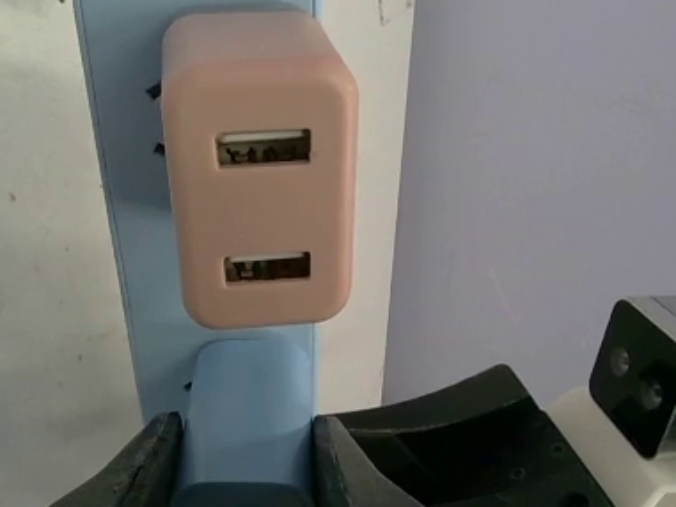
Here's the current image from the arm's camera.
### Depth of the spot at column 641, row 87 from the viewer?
The depth is 616mm.

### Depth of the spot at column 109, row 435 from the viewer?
The depth is 274mm.

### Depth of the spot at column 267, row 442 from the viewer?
The depth is 126mm.

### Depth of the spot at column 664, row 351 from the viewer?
The depth is 211mm.

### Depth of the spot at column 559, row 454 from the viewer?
The depth is 218mm.

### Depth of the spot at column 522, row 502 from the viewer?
The depth is 193mm.

